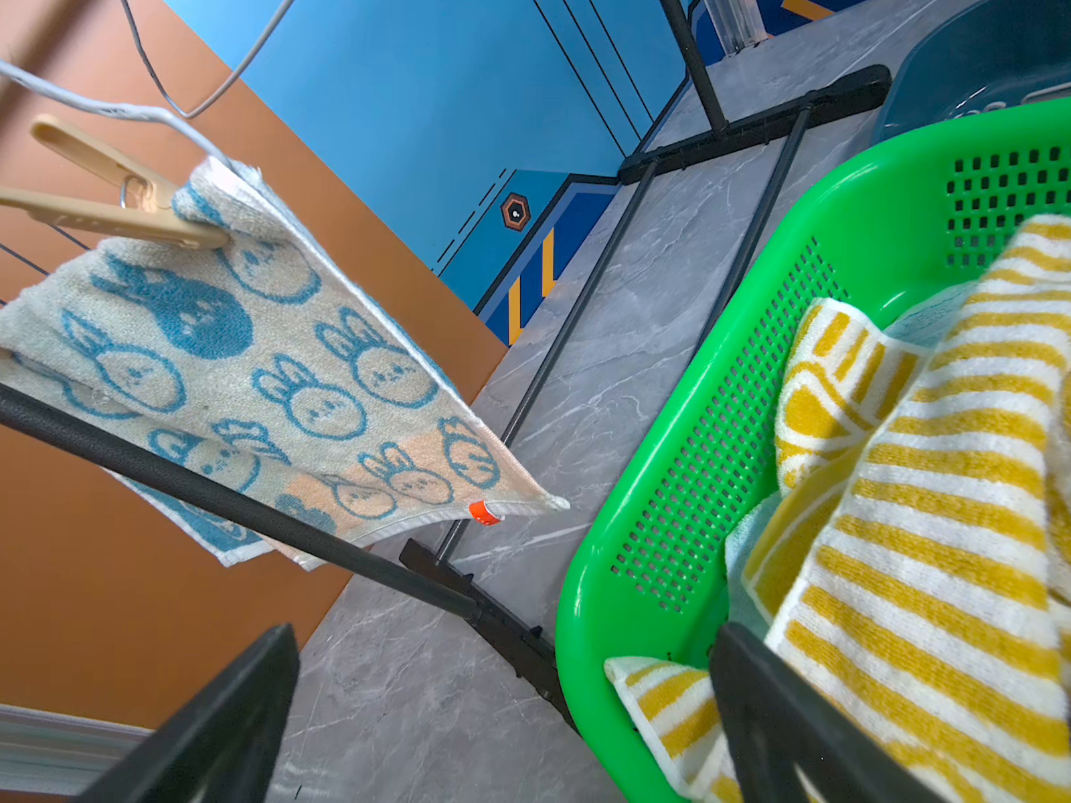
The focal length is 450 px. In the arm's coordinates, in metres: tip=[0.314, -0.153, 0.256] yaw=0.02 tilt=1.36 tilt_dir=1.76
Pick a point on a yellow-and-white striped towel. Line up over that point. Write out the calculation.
Yellow-and-white striped towel: pixel (950, 500)
Where the gripper would land: below the image
Offset right in the image: about 0.099 m
Offset up in the image: about 0.049 m
Image right, in the arm's axes = (cos(yaw), sin(yaw)) = (cos(0.02), sin(0.02)) = (1.000, 0.020)
Image up, in the arm's axes = (-sin(yaw), cos(yaw)) = (-0.020, 1.000)
Move = offset right * image right + offset up * image up = 0.099 * (1.000, 0.020) + 0.049 * (-0.020, 1.000) = (0.098, 0.051) m
Target = tip + move = (0.314, -0.153) + (0.098, 0.051) = (0.412, -0.102) m
Distance to move = sqrt(0.098^2 + 0.051^2) = 0.110 m
Lined up to begin with (within 0.02 m)? 0.110 >= 0.02, so no
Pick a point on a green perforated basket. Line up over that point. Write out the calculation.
Green perforated basket: pixel (644, 500)
Where the gripper would land: below the image
Offset right in the image: about -0.015 m
Offset up in the image: about 0.122 m
Image right, in the arm's axes = (cos(yaw), sin(yaw)) = (cos(0.02), sin(0.02)) = (1.000, 0.020)
Image up, in the arm's axes = (-sin(yaw), cos(yaw)) = (-0.020, 1.000)
Move = offset right * image right + offset up * image up = -0.015 * (1.000, 0.020) + 0.122 * (-0.020, 1.000) = (-0.017, 0.122) m
Target = tip + move = (0.314, -0.153) + (-0.017, 0.122) = (0.297, -0.031) m
Distance to move = sqrt((-0.017)^2 + 0.122^2) = 0.123 m
Lined up to begin with (within 0.02 m)? 0.123 >= 0.02, so no
